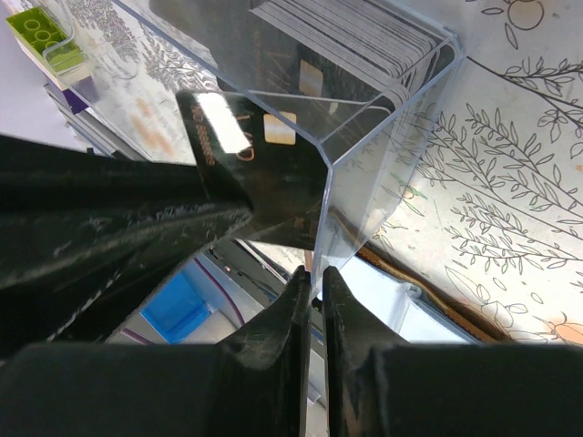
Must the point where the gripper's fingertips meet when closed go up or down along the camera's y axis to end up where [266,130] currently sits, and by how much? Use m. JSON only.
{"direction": "up", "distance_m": 0.045}

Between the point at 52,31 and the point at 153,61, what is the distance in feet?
0.621

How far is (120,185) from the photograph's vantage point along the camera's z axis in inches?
4.89

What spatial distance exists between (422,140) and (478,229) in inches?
1.73

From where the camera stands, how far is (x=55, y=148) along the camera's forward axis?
116 millimetres

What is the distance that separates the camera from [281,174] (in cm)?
12.3

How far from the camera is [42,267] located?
0.099 metres

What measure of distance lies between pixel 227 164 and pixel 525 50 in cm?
9.2

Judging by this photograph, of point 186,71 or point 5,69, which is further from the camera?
point 5,69

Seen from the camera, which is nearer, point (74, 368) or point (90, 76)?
point (74, 368)

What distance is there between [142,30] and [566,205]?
26.2 centimetres

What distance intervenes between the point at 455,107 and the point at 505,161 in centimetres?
2.4

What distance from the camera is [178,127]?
1.082 feet

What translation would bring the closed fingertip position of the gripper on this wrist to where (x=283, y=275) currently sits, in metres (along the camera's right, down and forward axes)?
(-0.017, 0.035, 0.232)

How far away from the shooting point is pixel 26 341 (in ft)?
0.393

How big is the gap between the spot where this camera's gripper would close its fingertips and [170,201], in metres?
0.058

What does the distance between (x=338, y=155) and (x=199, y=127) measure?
1.94 inches

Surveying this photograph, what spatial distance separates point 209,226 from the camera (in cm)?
13.2

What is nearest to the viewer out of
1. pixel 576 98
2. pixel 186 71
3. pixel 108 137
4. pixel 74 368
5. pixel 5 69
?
pixel 74 368

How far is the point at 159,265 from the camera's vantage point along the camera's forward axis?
140 millimetres

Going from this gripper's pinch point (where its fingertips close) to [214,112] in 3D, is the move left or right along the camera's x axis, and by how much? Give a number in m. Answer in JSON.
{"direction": "left", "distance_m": 0.032}

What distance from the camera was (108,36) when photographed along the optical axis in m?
0.314

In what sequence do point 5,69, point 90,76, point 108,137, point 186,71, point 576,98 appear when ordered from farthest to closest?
point 5,69
point 108,137
point 90,76
point 186,71
point 576,98

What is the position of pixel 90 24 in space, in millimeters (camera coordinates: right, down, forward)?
(-158, -154, 323)

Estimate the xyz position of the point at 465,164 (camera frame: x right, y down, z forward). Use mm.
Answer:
(63, -20, 139)

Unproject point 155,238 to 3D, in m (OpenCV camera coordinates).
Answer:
(-0.041, 0.006, 0.122)

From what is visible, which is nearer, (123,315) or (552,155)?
(552,155)
